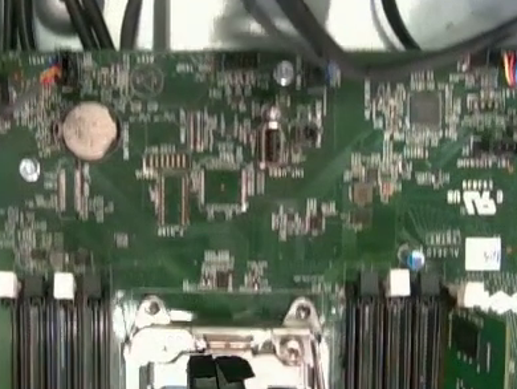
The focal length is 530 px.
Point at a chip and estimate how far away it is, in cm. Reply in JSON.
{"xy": [423, 100], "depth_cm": 19.2}
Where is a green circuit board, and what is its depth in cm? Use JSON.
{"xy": [232, 186], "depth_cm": 19.5}
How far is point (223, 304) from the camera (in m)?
0.196
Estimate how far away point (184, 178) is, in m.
0.195
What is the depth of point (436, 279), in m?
0.175
